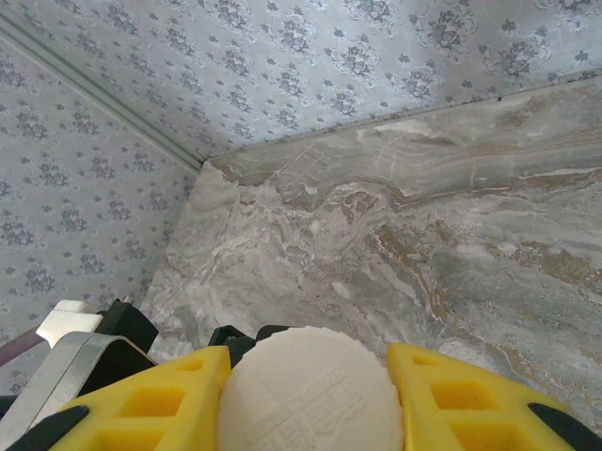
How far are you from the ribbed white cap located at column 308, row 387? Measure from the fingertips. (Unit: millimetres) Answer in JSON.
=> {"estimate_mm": 20}
